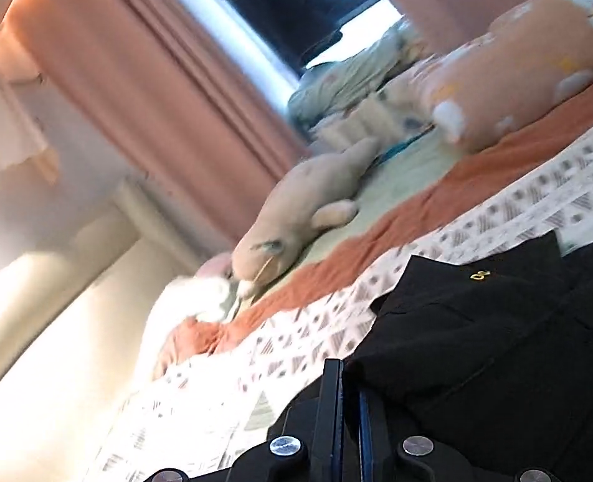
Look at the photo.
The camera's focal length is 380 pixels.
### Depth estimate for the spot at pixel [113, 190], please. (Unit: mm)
The depth is 1711 millimetres.

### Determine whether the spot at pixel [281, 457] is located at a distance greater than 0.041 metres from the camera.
yes

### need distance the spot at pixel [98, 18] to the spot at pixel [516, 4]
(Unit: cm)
Just about 162.2 centimetres.

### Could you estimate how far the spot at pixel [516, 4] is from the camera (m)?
I'd estimate 1.063 metres.

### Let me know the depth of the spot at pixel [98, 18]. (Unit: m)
The camera is 1.345 metres from the spot at pixel [98, 18].

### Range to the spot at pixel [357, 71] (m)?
1.486 metres from the camera.

